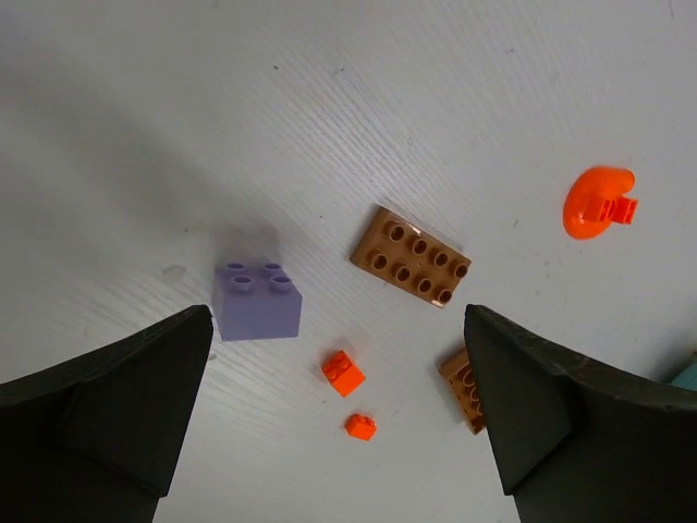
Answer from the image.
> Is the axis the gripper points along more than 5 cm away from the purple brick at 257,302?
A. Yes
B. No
B. No
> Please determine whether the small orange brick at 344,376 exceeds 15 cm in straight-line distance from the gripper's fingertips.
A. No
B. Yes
A. No
